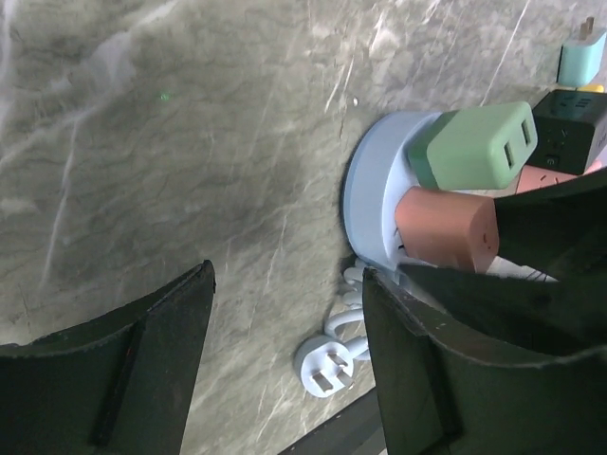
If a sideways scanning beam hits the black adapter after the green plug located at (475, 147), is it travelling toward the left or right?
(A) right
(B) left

(A)

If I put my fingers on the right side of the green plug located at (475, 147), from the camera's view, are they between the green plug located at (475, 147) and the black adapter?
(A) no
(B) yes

(B)

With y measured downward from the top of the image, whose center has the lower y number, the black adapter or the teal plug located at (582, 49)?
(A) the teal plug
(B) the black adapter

(A)

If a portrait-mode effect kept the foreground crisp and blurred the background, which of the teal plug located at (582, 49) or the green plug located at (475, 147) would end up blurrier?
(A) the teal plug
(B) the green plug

(A)

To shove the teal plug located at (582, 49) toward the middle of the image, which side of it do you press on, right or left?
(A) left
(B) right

(B)

